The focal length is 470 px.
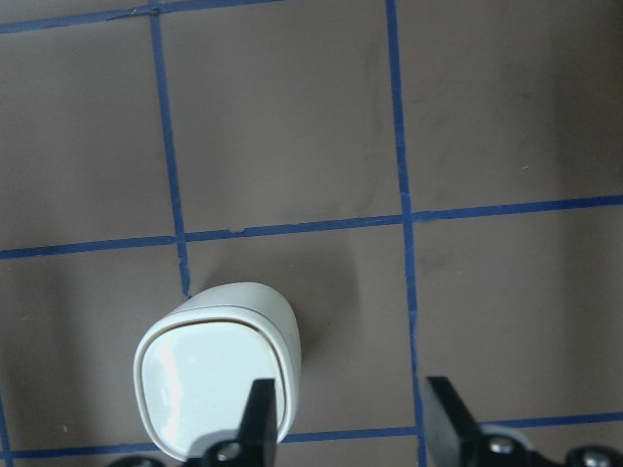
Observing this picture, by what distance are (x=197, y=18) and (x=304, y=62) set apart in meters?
0.116

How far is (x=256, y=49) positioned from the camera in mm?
472

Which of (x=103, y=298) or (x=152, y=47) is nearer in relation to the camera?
(x=152, y=47)

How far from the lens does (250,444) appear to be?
0.114m

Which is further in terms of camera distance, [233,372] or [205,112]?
[205,112]

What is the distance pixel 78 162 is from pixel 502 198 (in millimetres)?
444

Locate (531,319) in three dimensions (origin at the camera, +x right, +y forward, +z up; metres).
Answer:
(0.233, 0.493, -0.092)

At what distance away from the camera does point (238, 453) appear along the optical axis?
0.357 feet

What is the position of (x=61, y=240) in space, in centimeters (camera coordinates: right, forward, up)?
(-27.1, 50.7, -0.8)

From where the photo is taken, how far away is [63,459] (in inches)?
21.30

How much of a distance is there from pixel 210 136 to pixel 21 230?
23.2 centimetres

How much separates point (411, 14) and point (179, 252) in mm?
341

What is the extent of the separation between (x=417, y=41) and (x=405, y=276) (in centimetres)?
23.8

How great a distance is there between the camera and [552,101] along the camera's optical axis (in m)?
0.465

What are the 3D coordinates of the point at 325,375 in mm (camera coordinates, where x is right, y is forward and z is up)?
(15, 512, -155)

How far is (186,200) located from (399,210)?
22.5 centimetres

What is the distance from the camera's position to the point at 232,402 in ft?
1.242

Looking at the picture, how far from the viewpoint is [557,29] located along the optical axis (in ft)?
1.494

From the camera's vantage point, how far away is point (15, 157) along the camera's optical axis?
1.627ft

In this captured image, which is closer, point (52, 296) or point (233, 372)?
point (233, 372)

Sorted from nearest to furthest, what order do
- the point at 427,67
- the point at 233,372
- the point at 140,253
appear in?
the point at 233,372
the point at 427,67
the point at 140,253

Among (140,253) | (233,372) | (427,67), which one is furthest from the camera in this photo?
(140,253)

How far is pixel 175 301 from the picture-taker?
51.0 centimetres
